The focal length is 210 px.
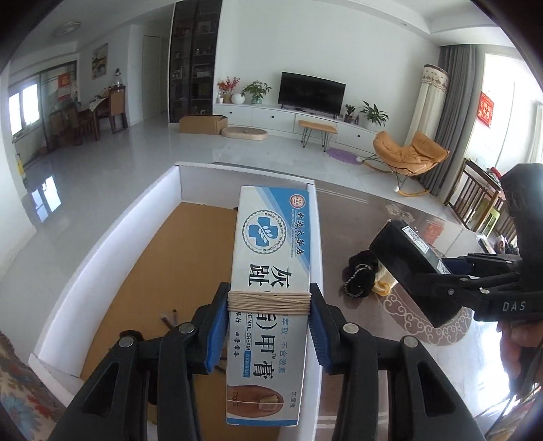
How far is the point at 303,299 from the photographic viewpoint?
0.102m

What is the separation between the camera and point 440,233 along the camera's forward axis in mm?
546

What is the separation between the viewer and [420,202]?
1854 mm

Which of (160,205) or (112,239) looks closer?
(112,239)

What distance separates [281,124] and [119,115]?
9.368ft

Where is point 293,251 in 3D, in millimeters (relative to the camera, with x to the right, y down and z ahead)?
(14, 11, 113)

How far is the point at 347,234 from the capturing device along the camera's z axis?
1.535ft

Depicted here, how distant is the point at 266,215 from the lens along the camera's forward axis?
11.9 centimetres

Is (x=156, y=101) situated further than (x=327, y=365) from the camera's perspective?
Yes

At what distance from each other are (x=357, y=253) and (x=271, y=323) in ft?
1.245

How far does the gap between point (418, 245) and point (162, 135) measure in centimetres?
319.6

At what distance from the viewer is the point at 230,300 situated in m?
0.101

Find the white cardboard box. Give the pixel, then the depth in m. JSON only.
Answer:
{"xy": [112, 237], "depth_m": 0.277}

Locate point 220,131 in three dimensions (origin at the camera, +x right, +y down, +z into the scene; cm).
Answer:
(-65.0, -136.1, 260.5)

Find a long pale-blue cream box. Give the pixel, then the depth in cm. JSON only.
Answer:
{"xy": [272, 271], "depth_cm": 10.8}

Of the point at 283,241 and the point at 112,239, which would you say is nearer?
the point at 283,241

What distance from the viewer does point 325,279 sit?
36.2 cm

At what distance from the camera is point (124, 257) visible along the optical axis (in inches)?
12.05

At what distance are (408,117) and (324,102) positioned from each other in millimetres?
1212
